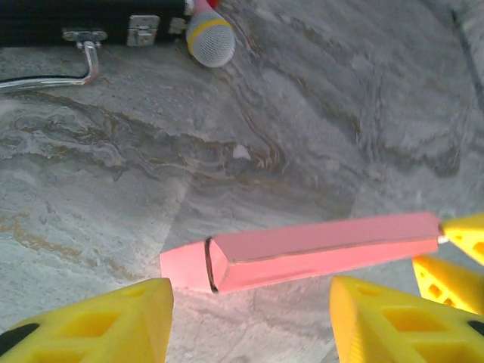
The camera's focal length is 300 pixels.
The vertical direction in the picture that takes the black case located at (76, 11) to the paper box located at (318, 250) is down.
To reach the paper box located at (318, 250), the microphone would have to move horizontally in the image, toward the right.
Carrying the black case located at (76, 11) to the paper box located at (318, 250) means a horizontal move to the right in the frame.
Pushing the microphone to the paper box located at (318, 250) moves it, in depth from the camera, closer
